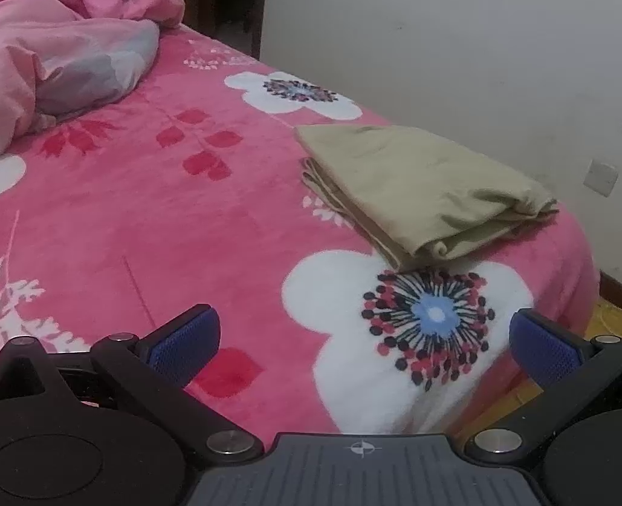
Q1. How far does the spot at pixel (x=396, y=190) lie from the point of view of this shot? Use mm.
A1. Around 426 mm.

Q2. What's the depth of the spot at pixel (x=405, y=368) in this frame? Use mm.
A2. Around 324 mm.

Q3. which of the spot at pixel (x=531, y=353) and the spot at pixel (x=352, y=338) does the camera see from farther away
A3. The spot at pixel (x=352, y=338).

Q4. hey which is further back, the spot at pixel (x=103, y=167) or the spot at pixel (x=223, y=14)
A4. The spot at pixel (x=223, y=14).

Q5. Is the spot at pixel (x=327, y=139) less than 1000 mm away from where the picture was taken?
A5. Yes.

